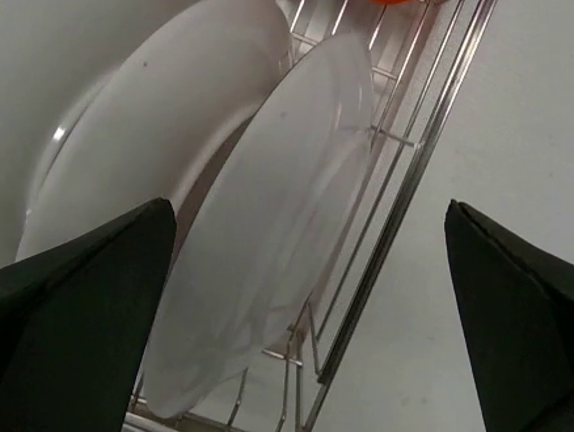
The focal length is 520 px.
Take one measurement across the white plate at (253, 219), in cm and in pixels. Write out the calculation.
Physical span ≈ 17.8 cm
Opposite edges: (163, 415), (364, 47)
Span in pixels = √((364 - 163)² + (415 - 47)²) = 419 px
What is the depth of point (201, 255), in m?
0.174
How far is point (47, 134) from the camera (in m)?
0.187
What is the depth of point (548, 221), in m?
0.403
